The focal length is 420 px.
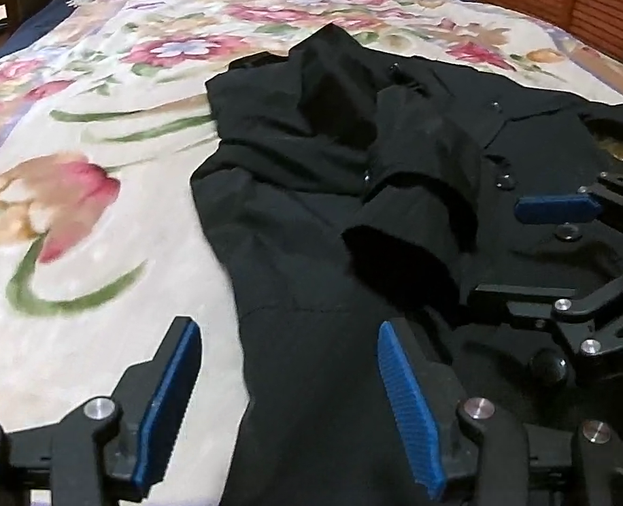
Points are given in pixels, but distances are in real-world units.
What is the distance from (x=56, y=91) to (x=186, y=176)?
0.325 m

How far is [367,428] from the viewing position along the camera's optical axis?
0.537 ft

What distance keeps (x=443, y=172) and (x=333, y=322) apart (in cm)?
10.0

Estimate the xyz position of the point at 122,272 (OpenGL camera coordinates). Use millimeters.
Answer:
(-120, -14, -248)

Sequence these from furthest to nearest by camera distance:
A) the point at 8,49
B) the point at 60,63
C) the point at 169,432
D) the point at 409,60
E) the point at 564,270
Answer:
1. the point at 8,49
2. the point at 60,63
3. the point at 409,60
4. the point at 564,270
5. the point at 169,432

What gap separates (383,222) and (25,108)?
493mm

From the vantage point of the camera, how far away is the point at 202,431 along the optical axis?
17.2 centimetres

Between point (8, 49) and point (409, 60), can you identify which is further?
point (8, 49)

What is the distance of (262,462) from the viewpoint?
5.65 inches

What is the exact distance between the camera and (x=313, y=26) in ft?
2.494

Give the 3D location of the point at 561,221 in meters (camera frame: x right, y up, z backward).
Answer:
(0.158, 0.017, -0.231)

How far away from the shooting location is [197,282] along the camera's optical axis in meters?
0.247

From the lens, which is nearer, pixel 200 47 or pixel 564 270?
pixel 564 270

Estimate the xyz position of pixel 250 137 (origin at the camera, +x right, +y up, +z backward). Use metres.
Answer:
(-0.050, 0.095, -0.334)

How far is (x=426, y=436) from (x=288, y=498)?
0.087m

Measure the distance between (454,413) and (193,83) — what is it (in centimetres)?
50.1

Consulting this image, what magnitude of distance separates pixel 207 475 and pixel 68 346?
108 millimetres

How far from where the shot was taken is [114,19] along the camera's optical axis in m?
0.797

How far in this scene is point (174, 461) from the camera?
157mm

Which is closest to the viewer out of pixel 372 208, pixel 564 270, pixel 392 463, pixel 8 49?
pixel 392 463

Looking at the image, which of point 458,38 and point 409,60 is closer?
point 409,60

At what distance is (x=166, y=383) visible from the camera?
0.088 m

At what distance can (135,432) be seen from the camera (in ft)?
0.236
